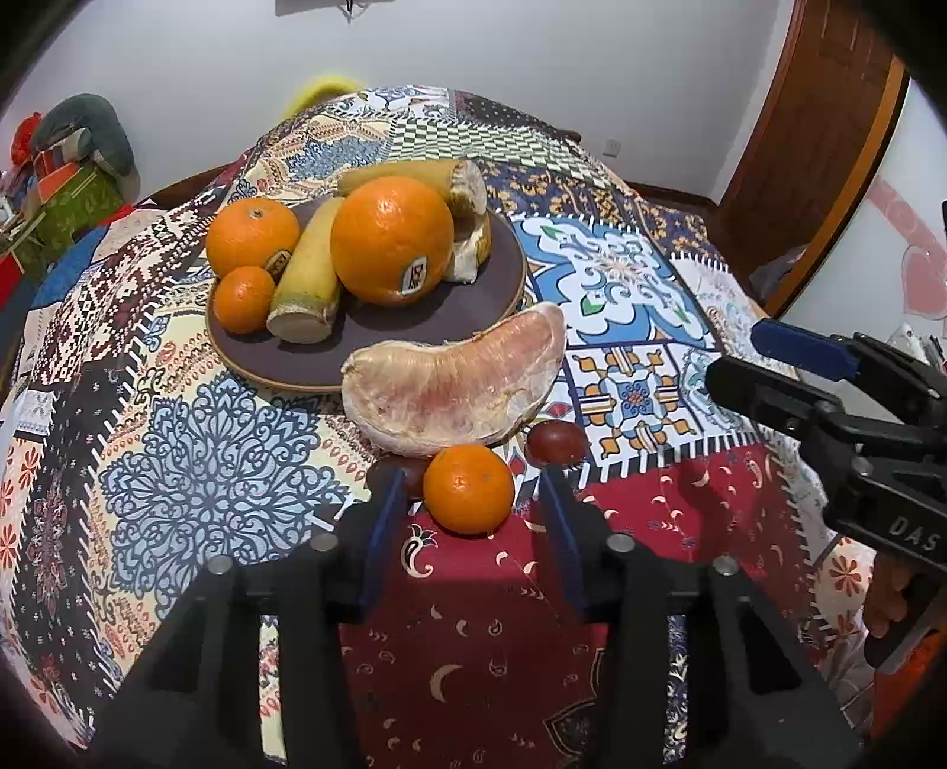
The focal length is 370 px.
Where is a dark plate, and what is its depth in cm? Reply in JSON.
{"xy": [307, 361], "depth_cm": 16.3}
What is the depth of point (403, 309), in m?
0.189
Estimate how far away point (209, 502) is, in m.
0.121
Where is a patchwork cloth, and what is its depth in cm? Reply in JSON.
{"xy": [621, 278], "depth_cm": 21.8}
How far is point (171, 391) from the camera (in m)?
0.144
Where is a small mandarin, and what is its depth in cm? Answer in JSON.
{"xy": [468, 490], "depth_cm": 11.8}
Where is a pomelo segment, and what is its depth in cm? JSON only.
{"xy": [456, 384], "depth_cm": 14.1}
